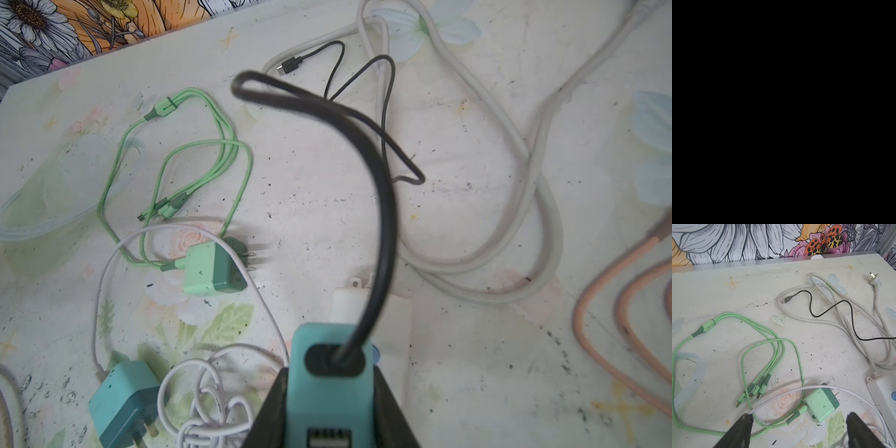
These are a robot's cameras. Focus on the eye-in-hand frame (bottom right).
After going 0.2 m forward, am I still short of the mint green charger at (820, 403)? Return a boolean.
False

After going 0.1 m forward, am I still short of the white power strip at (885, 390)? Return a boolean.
True

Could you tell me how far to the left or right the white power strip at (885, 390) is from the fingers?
Right by 15.6 cm.

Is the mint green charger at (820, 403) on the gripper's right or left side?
Right.

